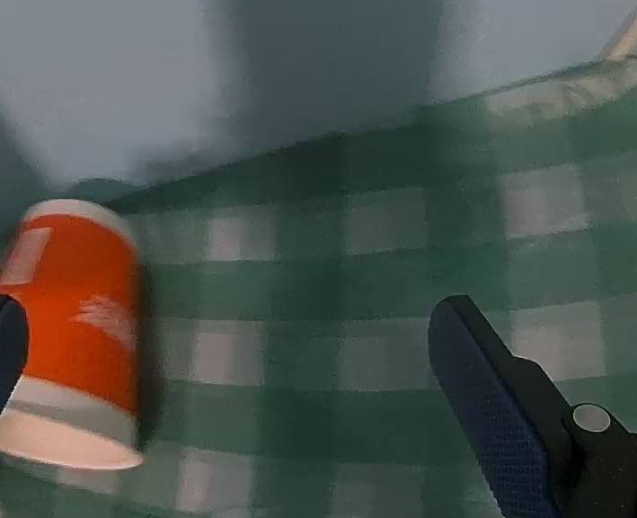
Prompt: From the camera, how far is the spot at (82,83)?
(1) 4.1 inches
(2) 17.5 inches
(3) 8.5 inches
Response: (3)

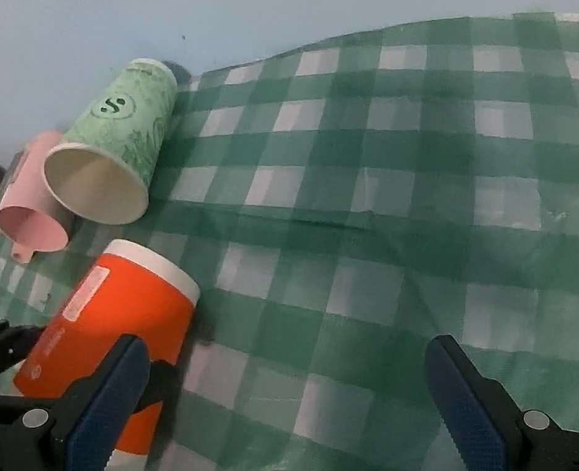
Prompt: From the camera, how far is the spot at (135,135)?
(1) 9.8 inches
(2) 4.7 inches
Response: (1)

